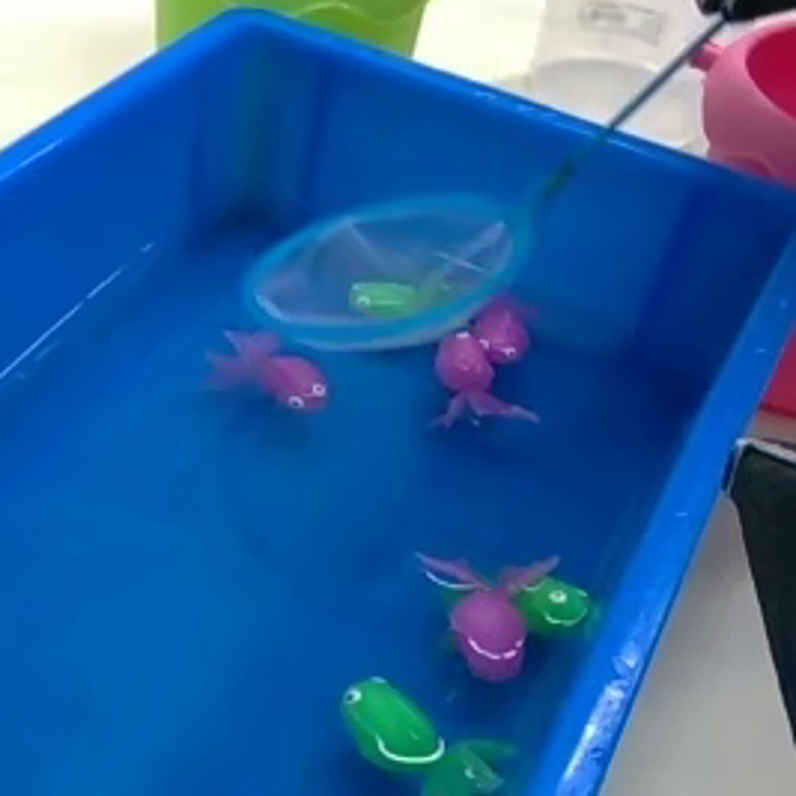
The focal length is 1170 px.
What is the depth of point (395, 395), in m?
0.35
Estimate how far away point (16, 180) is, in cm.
28.5
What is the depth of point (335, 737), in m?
0.26
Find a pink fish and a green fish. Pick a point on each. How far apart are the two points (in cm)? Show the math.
Pink fish: at (296, 386), depth ≈ 34.0 cm
Green fish: at (395, 734), depth ≈ 24.7 cm
Offset across the image ≈ 8.7 cm
Depth offset = 34.0 - 24.7 = 9.3 cm
Straight-line distance = √(offset across the image² + depth offset²) = √(8.7² + 9.3²) = 12.7 cm
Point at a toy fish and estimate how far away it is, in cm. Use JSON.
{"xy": [463, 362], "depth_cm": 34.6}
